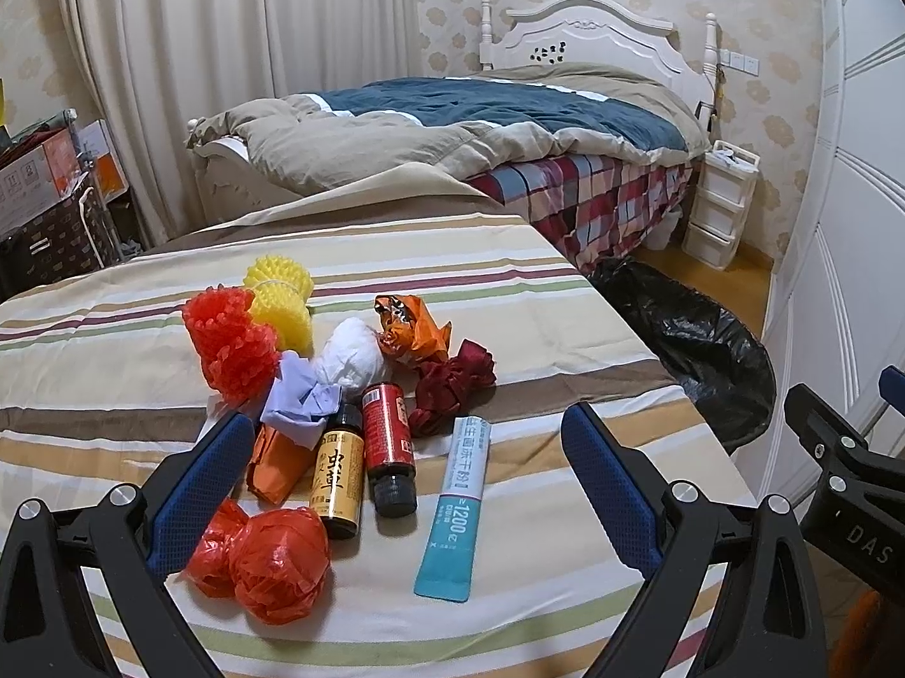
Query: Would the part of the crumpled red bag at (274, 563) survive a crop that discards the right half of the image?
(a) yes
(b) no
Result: (a) yes
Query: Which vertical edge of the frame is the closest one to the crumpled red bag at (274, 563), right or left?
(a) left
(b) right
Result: (a) left
